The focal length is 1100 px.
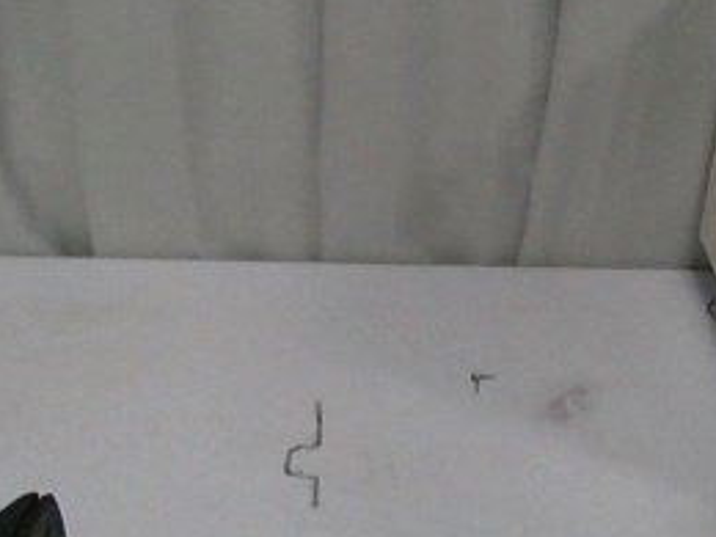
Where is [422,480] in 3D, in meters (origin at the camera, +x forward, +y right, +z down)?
(0.487, 0.029, 0.094)

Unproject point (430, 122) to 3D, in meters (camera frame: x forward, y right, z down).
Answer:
(0.574, 0.038, -0.076)

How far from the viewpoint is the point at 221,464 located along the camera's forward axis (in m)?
0.498

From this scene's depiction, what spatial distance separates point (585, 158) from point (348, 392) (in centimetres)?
17.7

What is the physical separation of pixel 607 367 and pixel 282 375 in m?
0.164

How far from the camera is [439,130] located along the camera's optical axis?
576 millimetres

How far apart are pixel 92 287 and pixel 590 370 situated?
279 mm

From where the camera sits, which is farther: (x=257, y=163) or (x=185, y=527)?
(x=257, y=163)

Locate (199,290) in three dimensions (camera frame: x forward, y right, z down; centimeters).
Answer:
(62.0, -8.8, 1.2)

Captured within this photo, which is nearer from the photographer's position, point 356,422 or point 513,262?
point 356,422

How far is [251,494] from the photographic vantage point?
48.2 cm

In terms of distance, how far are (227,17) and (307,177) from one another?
9.7 cm

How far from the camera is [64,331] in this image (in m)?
0.586

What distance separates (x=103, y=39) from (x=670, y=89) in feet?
0.944

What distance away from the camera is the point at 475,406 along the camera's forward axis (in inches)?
20.87

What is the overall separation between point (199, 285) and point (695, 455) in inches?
11.18

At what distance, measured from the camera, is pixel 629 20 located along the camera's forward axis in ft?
1.757

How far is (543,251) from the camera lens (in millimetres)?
616

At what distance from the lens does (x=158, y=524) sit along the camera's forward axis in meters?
0.466

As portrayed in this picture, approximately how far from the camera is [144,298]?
61.2 cm

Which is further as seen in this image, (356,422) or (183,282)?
(183,282)
